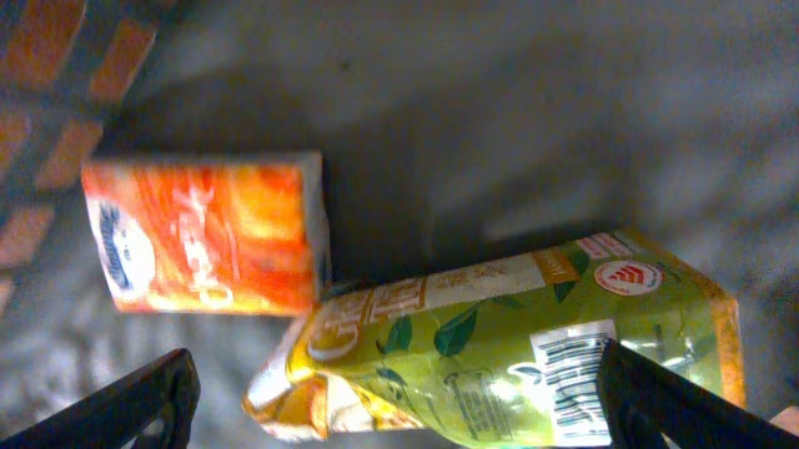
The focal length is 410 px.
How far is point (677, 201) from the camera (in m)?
0.137
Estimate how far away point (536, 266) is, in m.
0.121
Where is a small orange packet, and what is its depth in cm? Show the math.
Position in the image: (209, 230)
Edge pixels: (96, 241), (327, 233)
Span in the image = √((327 − 96)² + (241 − 233)²) = 231 px
True span ≈ 7.6 cm
Depth = focal length × true span ÷ span in the image = 410 × 7.6 ÷ 231 = 13.5 cm
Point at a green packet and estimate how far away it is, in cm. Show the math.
Position in the image: (456, 351)
Edge pixels: (257, 421), (735, 307)
Span in the image = √((735 − 257)² + (421 − 307)²) = 491 px
True span ≈ 13.4 cm
Depth = focal length × true span ÷ span in the image = 410 × 13.4 ÷ 491 = 11.2 cm
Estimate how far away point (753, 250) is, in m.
0.137
